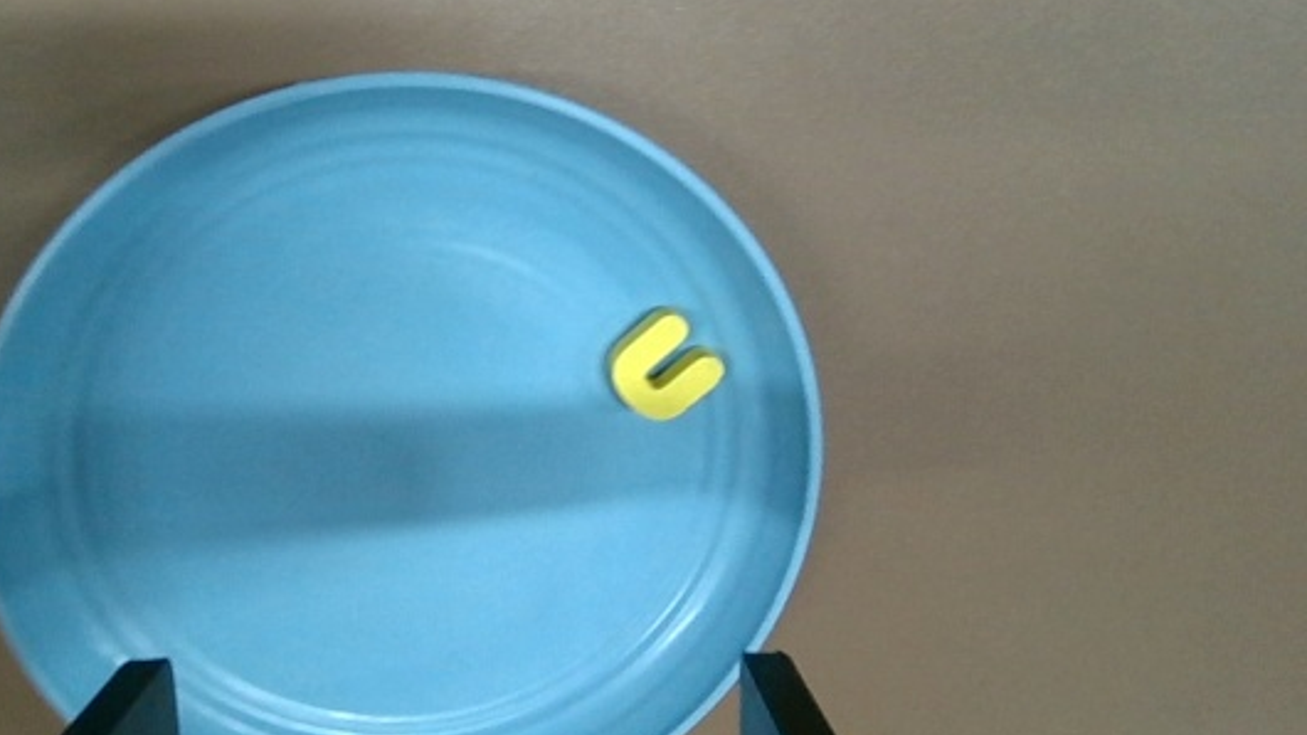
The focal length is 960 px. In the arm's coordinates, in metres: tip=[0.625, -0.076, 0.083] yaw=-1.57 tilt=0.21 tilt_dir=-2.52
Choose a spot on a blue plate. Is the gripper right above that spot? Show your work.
Blue plate: pixel (307, 445)
Going straight down, the gripper lands at: (437, 463)
Gap right in the image ≈ -0.032 m
Gap up in the image ≈ 0.008 m
Image right, in the arm's axes = (cos(yaw), sin(yaw)) = (cos(-1.57), sin(-1.57)) = (0.001, -1.000)
Image up, in the arm's axes = (-sin(yaw), cos(yaw)) = (1.000, 0.001)
Move = gap right × image right + gap up × image up = -0.032 × (0.001, -1.000) + 0.008 × (1.000, 0.001) = (0.008, 0.032) m
Goal = tip + move = (0.625, -0.076) + (0.008, 0.032) = (0.633, -0.044) m
Distance to move = √(0.008² + 0.032²) = 0.033 m
Lined up (within 0.02 m)? 0.033 ≥ 0.02, so no
